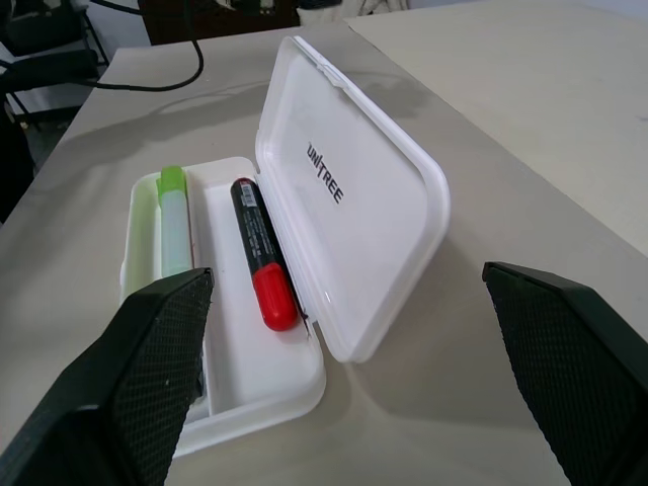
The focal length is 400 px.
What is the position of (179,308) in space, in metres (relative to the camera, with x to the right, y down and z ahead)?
(-0.027, 0.013, 0.078)

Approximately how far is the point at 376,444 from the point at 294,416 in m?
0.035

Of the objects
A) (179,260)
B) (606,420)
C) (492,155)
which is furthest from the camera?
(492,155)

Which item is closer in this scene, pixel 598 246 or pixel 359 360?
pixel 359 360

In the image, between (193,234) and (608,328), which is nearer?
(608,328)

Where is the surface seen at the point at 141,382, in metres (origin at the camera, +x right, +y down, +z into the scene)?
(-0.027, 0.021, 0.061)

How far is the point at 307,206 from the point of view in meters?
0.217

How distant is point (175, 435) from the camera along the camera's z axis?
0.074 m

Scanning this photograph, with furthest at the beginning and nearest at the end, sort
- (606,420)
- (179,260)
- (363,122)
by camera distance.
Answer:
(179,260) > (363,122) > (606,420)

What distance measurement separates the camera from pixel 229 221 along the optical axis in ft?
0.904

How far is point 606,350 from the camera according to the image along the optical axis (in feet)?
0.201

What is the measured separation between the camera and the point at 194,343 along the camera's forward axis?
0.087 metres

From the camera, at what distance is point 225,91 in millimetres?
465

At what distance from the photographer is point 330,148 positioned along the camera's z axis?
0.631 feet

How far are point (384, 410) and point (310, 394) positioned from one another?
32 millimetres

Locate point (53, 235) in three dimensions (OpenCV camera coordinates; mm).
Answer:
(-192, -6, 285)

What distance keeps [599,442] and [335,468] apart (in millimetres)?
112

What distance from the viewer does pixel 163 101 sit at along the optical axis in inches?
17.92

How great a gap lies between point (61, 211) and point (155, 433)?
0.990ft

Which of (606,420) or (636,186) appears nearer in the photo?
(606,420)

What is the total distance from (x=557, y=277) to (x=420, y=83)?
1.426 feet

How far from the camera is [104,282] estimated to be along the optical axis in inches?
9.54

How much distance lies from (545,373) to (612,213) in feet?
0.823
